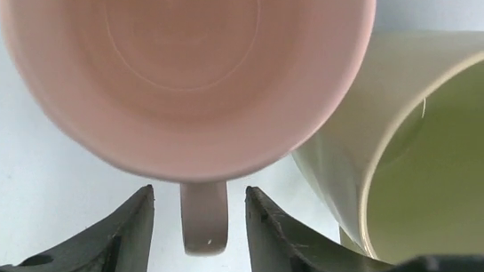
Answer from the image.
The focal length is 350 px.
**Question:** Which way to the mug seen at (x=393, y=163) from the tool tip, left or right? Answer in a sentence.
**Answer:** I'm going with right.

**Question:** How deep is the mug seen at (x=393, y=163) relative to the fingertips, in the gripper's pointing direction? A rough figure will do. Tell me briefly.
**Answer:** Estimated 36 millimeters.

